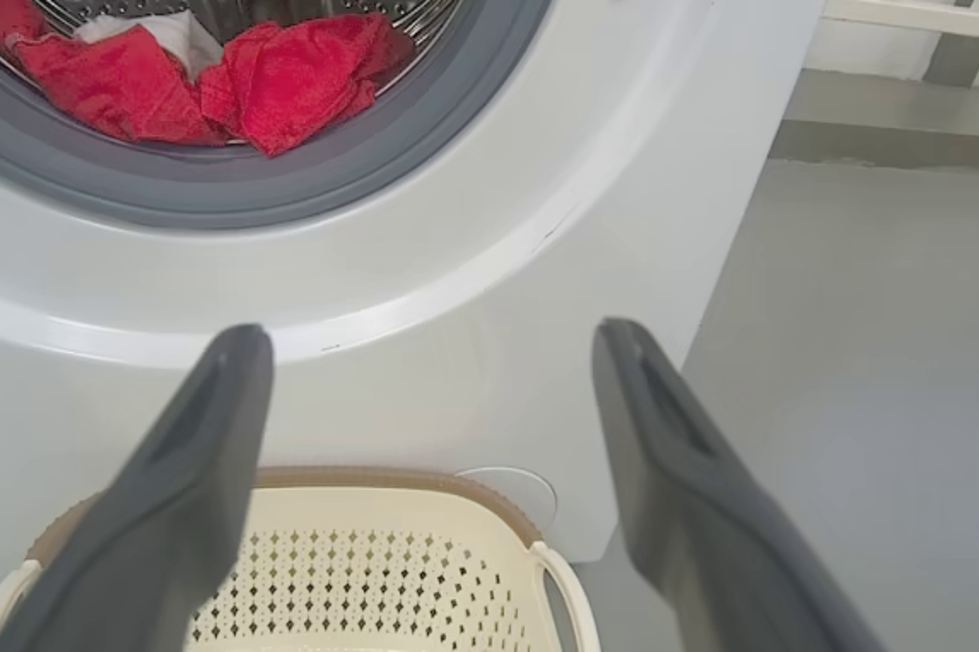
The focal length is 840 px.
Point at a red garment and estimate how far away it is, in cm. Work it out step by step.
Position in the image: (287, 86)
Opposite edges: (211, 120), (388, 25)
Size in the image = √((388 - 211)² + (120 - 25)²) = 201 px
True size ≈ 11.6 cm
Depth = focal length · true size / size in the image = 840 · 11.6 / 201 = 48.5 cm
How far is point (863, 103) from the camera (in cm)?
148.0
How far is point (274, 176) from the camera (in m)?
0.42
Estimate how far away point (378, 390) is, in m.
0.49
